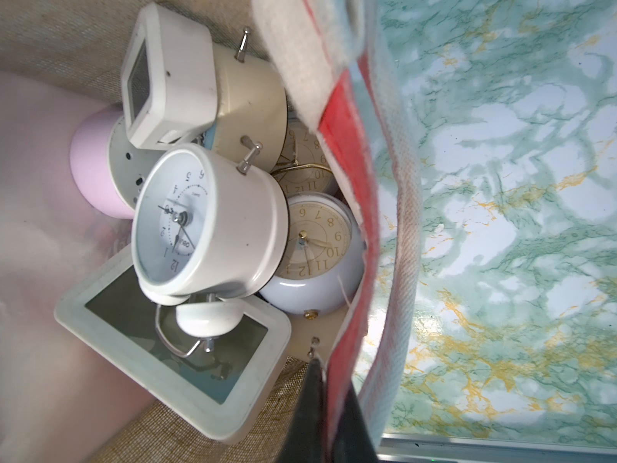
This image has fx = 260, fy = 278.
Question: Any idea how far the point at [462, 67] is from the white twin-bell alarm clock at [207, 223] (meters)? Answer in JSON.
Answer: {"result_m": 0.288}

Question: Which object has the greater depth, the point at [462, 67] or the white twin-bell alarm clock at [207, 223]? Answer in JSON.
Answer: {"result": "point at [462, 67]"}

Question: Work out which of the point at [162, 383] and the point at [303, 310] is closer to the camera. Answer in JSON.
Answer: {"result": "point at [162, 383]"}

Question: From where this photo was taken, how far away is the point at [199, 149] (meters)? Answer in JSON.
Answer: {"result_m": 0.135}

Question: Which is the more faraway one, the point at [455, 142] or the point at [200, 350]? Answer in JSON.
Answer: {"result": "point at [455, 142]"}

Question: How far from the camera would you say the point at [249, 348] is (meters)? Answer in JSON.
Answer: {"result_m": 0.165}

